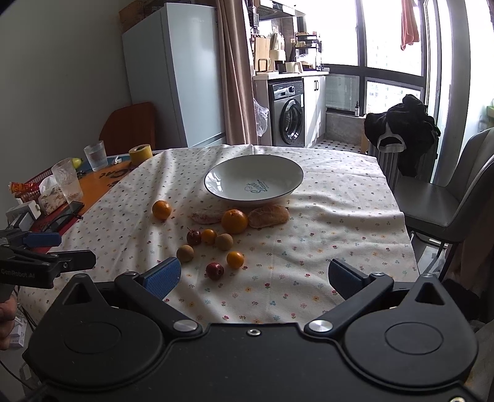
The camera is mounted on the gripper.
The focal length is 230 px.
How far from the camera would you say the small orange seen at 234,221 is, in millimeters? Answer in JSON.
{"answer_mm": 371}
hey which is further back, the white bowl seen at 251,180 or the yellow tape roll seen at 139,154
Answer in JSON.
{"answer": "yellow tape roll"}
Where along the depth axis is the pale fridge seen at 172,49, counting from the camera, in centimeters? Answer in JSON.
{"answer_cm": 93}
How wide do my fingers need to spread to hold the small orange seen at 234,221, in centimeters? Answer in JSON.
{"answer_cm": 4}
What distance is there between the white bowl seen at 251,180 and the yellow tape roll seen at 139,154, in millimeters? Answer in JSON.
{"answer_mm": 426}
